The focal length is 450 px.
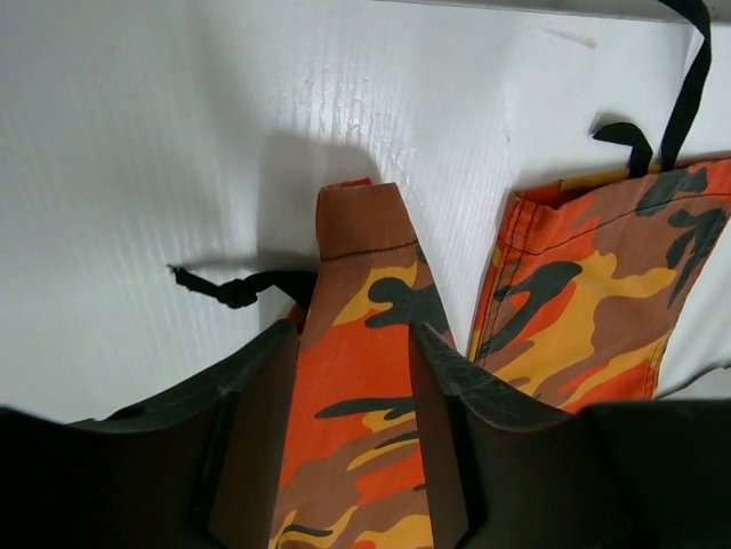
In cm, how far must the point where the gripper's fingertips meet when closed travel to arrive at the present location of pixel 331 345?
3.0

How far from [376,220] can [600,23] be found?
0.389ft

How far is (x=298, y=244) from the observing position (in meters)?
0.17

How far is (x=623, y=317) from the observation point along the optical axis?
0.30 m

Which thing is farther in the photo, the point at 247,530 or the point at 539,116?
the point at 539,116

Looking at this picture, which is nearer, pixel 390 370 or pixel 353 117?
pixel 353 117

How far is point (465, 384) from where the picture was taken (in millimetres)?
89

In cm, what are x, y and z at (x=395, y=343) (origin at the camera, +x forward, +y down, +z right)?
(19.6, 2.7, 1.2)

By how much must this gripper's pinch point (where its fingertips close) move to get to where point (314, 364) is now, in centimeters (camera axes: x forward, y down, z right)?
(3.4, 1.8, -1.6)

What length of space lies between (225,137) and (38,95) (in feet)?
0.16

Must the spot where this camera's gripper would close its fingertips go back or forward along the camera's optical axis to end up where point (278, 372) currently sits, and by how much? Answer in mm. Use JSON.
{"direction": "back", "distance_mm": 32}

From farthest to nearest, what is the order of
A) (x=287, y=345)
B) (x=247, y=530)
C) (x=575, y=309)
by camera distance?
(x=575, y=309) > (x=287, y=345) > (x=247, y=530)

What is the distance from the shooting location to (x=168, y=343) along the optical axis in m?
0.18

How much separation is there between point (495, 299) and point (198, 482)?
195 mm

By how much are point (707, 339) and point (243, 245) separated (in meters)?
0.43

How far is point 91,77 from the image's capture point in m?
0.12

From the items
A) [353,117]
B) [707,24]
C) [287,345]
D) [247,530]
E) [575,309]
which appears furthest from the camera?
[575,309]

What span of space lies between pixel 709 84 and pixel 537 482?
252 mm

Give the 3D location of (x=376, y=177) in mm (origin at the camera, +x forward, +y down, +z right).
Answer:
(172, -40, 3)

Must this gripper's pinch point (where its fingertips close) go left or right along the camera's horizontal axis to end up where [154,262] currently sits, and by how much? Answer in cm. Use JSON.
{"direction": "left", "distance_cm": 7.0}

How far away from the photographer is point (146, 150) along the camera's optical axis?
13.5cm

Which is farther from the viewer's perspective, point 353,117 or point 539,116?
point 539,116

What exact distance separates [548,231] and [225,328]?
5.80 inches

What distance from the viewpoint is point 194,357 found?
187mm

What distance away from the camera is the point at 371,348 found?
19.2 cm

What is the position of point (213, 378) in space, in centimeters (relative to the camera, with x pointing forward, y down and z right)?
(9.4, 2.0, -3.3)

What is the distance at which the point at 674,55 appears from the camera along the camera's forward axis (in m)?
0.19
